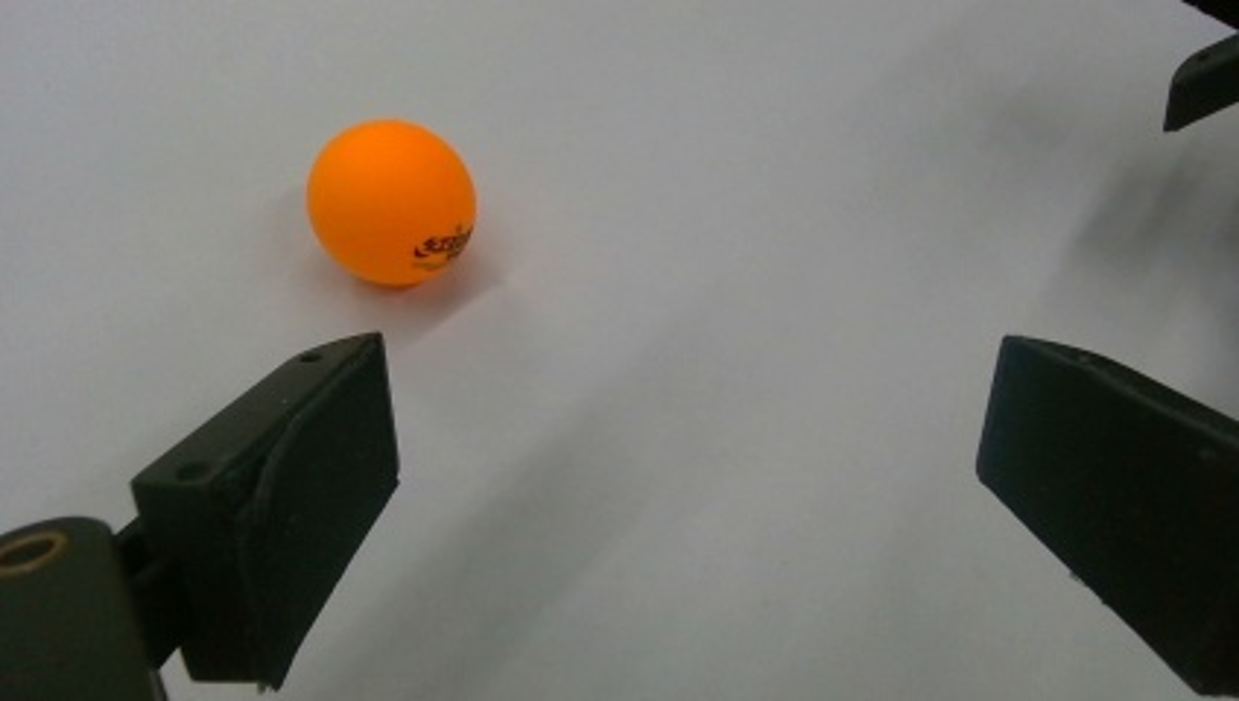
1. depth of the orange ball
(in meters)
0.144 metres
2. 0.02 metres wide hole, the orange ball pass or not
Return a boolean.
false
